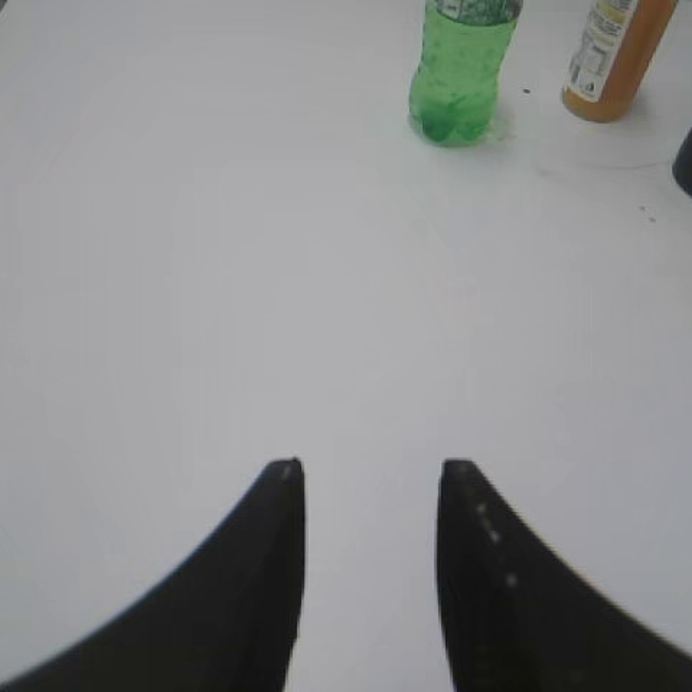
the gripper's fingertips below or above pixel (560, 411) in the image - Below.
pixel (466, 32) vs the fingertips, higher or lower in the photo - Higher.
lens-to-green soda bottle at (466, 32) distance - 16.1 in.
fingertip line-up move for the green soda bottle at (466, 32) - 2.2 in to the right, 3.4 in up.
